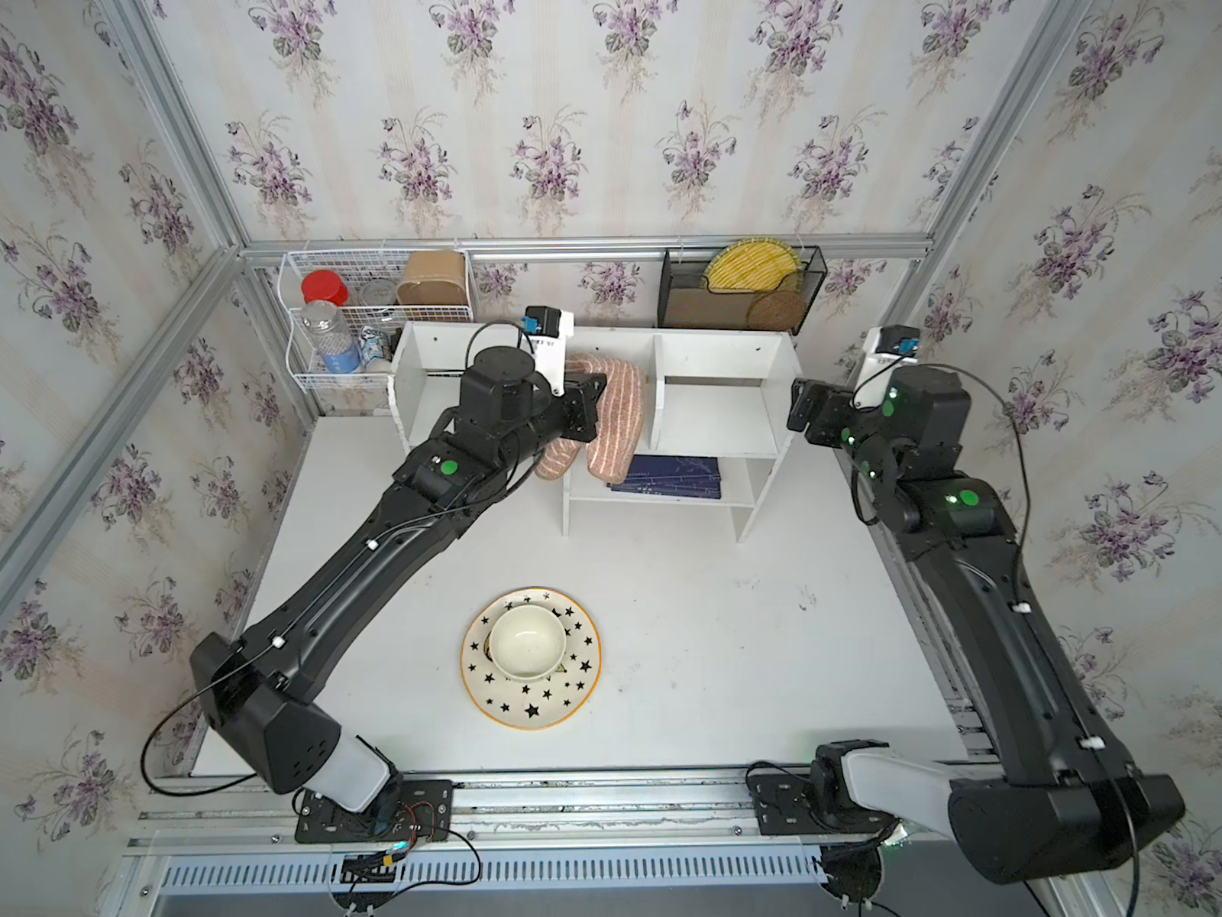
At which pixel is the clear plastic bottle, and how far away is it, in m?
(335, 347), 0.924 m
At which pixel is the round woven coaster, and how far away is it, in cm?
(780, 308), 98.7 cm
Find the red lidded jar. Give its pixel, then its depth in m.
(324, 284), 0.934 m
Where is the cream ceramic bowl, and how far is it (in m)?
(527, 641), 0.872 m
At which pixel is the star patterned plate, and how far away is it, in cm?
(557, 698), 83.0 cm
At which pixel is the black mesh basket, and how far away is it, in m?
(685, 303), 0.984 m
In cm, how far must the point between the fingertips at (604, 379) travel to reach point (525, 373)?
20.2
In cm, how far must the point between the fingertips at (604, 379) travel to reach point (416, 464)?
27.5
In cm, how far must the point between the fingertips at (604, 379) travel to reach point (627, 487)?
28.9
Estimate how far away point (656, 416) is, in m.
0.779
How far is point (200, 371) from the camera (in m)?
0.894
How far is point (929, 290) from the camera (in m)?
1.016
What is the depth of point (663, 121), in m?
0.856
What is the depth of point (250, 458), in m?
0.977
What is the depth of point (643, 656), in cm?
89.1
